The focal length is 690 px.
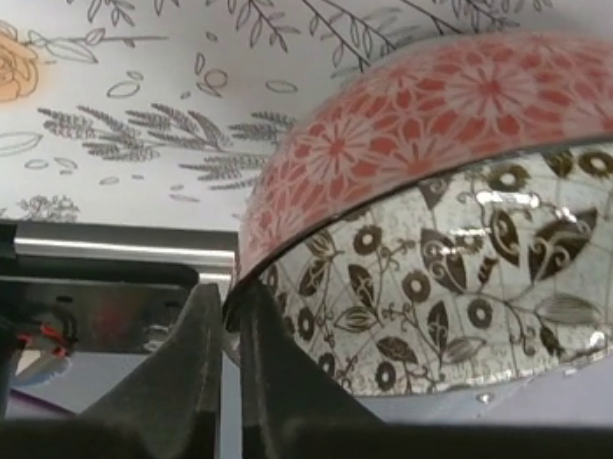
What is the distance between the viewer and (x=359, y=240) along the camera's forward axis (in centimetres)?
19.2

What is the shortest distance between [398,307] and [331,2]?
86 mm

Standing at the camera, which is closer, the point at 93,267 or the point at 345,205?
the point at 345,205

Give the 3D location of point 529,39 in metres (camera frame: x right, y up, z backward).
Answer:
(0.038, 0.032, -0.119)

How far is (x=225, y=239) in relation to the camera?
9.25 inches

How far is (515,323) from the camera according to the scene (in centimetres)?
19.5

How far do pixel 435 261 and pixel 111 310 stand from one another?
0.141 m

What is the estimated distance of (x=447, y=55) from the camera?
11.9 centimetres

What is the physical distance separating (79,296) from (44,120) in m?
0.105

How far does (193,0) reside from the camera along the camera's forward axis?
146mm

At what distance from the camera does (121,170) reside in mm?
197

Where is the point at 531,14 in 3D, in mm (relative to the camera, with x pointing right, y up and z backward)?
(50, 48, -158)

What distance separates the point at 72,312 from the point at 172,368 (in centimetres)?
19.6

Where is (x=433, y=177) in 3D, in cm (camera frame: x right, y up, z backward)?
(1.9, 0.8, -10.6)

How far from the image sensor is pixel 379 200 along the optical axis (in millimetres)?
108

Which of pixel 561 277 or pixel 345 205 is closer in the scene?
pixel 345 205

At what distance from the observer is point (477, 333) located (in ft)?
0.644

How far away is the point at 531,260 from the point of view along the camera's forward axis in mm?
194

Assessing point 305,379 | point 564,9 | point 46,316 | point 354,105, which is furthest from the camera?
point 46,316

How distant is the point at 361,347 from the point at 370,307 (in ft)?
0.037

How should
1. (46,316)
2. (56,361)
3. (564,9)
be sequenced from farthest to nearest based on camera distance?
(56,361) → (46,316) → (564,9)

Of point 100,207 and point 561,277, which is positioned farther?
point 100,207

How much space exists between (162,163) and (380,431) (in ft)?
0.554
